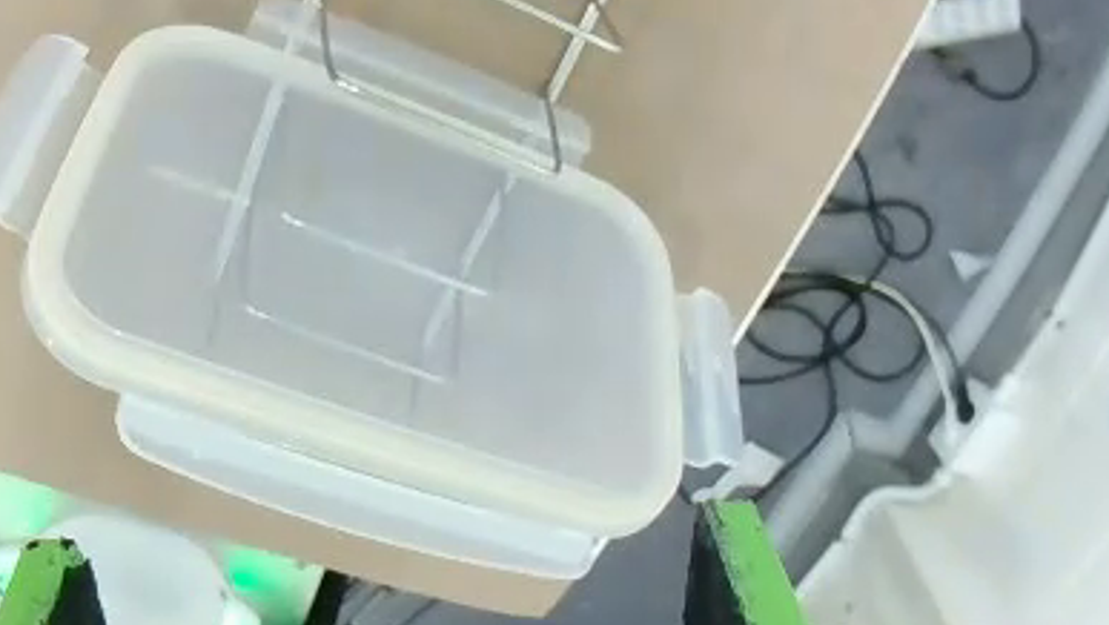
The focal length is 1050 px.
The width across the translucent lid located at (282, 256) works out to 182 millimetres.
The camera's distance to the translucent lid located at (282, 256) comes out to 271 millimetres.
